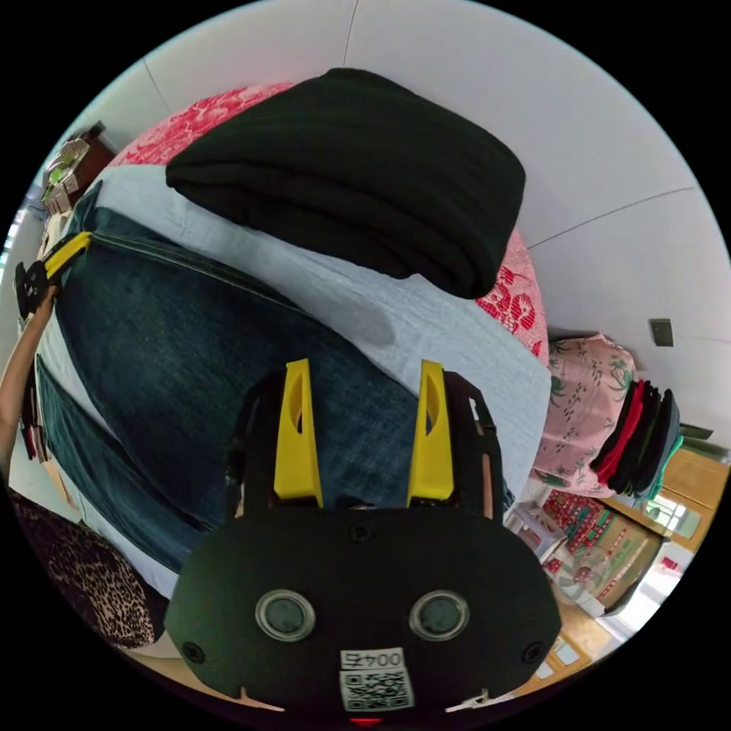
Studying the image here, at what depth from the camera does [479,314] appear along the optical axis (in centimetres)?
23.3

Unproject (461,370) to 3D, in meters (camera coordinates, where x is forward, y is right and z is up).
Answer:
(0.230, 0.113, 0.004)

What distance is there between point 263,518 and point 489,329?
0.929 feet

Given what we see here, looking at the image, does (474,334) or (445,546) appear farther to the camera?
(474,334)

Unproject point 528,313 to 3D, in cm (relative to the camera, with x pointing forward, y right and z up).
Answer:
(25.3, 24.8, 9.2)

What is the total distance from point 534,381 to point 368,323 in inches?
10.60

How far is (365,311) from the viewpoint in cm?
20.1

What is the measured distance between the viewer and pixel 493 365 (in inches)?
9.44

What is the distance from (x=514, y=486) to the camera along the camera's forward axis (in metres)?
0.268

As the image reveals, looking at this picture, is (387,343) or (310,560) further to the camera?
(387,343)

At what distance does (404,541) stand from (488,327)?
0.862 ft

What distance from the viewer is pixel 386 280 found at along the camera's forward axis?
0.206m

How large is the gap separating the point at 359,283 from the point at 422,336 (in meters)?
0.086

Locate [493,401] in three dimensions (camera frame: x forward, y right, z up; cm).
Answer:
(24.3, 16.9, -3.6)

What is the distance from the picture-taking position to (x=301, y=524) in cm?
4.6

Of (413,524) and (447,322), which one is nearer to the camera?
(413,524)

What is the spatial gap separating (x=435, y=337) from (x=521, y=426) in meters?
0.201

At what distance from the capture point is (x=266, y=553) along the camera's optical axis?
0.127 ft

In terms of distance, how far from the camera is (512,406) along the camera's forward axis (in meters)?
0.251

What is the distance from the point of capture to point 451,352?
0.743ft
